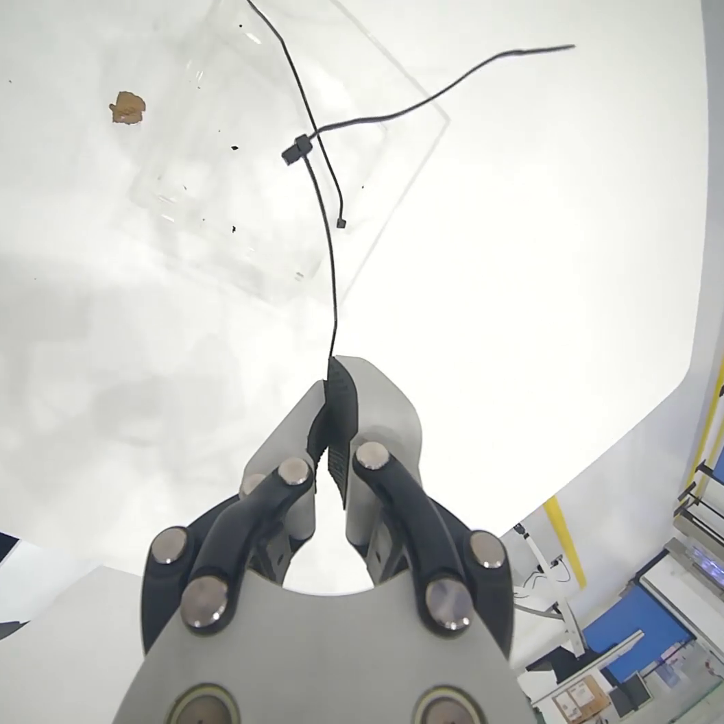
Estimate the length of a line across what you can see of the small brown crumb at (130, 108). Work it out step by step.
True span: about 1.4 cm
Endpoints: (109, 105), (145, 110)
Apparent span = sqrt((145 - 109)^2 + (110 - 105)^2) = 36 px
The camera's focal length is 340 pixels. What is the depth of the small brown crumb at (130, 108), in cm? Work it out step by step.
Depth = focal length * true span / apparent span = 340 * 1.4 / 36 = 13.2 cm
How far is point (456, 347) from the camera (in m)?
0.27
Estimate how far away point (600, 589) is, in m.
3.51
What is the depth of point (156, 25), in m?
0.13
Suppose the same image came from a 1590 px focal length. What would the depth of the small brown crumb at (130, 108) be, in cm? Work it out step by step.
Depth = focal length * true span / apparent span = 1590 * 1.4 / 36 = 61.8 cm
